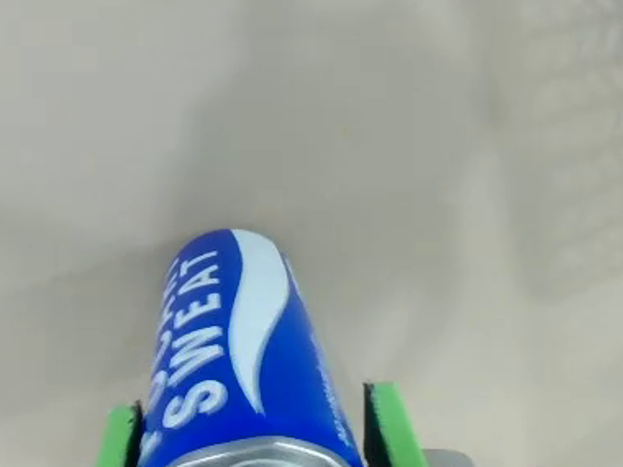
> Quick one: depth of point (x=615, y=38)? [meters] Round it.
0.23
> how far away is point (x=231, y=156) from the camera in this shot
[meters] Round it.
0.22
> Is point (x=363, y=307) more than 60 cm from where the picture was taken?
No
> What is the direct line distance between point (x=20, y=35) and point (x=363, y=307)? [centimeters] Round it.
17
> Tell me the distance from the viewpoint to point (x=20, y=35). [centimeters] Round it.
19
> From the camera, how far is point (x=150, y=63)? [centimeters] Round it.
20
